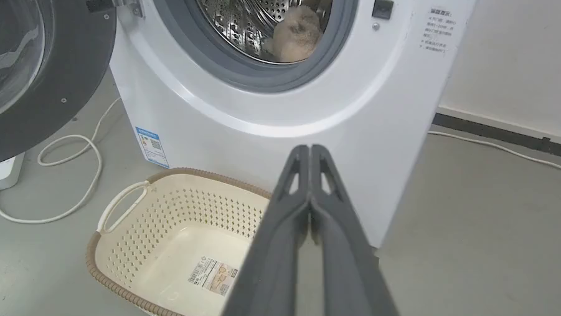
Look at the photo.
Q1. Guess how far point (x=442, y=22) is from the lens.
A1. About 31.3 centimetres

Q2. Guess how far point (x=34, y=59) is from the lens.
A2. About 40.6 centimetres

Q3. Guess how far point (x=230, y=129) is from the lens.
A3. About 58.5 centimetres

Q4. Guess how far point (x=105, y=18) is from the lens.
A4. About 48.7 centimetres

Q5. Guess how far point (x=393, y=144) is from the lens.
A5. About 44.3 centimetres

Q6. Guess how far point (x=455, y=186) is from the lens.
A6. About 77.5 centimetres

